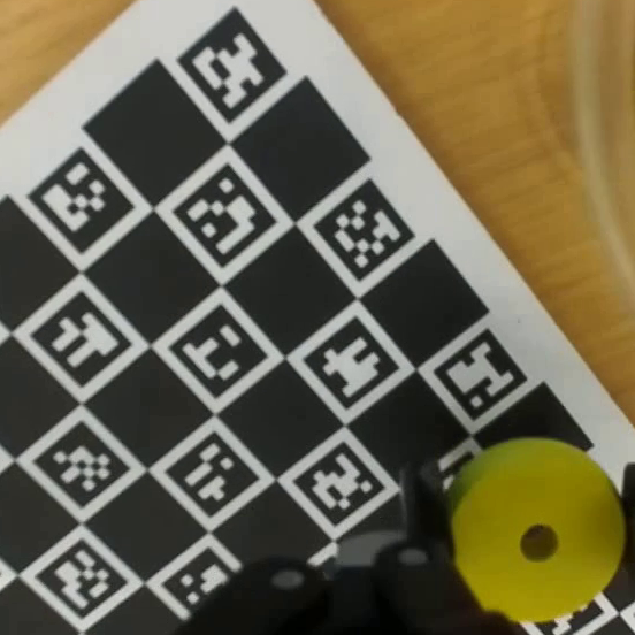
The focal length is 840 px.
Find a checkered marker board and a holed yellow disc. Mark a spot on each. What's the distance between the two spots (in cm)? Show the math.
Checkered marker board: pixel (192, 314), depth ≈ 17.5 cm
Holed yellow disc: pixel (535, 502), depth ≈ 16.0 cm
Offset in the image plane ≈ 7.8 cm
Depth offset = 17.5 - 16.0 = 1.5 cm
Total distance = √(offset in the image plane² + depth offset²) = √(7.8² + 1.5²) = 7.9 cm
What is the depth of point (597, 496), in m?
0.161
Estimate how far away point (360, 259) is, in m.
0.174
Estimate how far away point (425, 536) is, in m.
0.133
